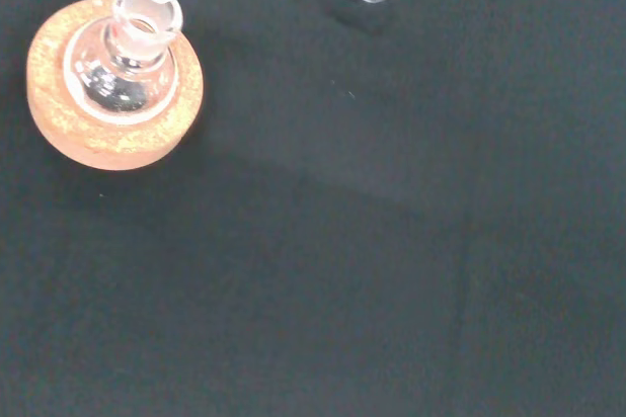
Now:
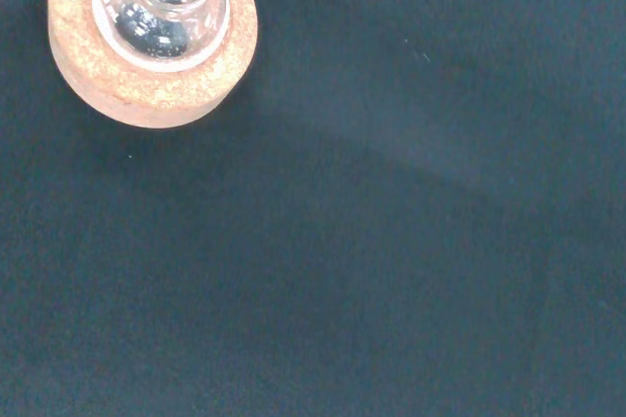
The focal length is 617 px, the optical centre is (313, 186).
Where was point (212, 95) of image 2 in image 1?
[167, 141]
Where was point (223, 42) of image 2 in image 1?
[174, 96]
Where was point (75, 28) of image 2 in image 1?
[50, 94]
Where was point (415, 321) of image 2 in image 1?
[354, 319]
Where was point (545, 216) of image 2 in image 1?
[463, 223]
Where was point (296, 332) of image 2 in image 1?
[250, 334]
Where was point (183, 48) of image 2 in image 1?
[142, 103]
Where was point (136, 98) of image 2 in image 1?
[103, 147]
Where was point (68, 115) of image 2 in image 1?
[47, 164]
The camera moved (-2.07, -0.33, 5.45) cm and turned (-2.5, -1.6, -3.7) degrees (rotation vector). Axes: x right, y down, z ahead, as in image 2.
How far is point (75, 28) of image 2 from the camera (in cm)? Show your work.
In image 1: (50, 94)
Lens distortion: small
Without the rotation = (50, 94) rotated by (2.5, 1.6, 3.7) degrees = (75, 51)
Shift in y = 51 - 28 = 23 px
Pixels from centre = 51 - 186 = -135 px
Depth = (focal length * move down - pixels from centre * move ahead) / shift = (617 * (-0.33) - (-135) * 5.45) / 23 = (-203.61 - (-735.75)) / 23 = 532.14 / 23 = 23.1 cm
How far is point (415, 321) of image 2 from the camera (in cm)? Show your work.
In image 1: (354, 319)
Lens distortion: small
Without the rotation = (354, 319) rotated by (2.5, 1.6, 3.7) degrees = (363, 294)
Shift in x = 363 - 415 = -52 px
Pixels from centre = 363 - 313 = 50 px
Depth = (focal length * move right - pixels from centre * move ahead) / shift = (617 * (-2.07) - 50 * 5.45) / (-52) = (-1277.19 - 272.5) / (-52) = -1549.69 / (-52) = 29.8 cm
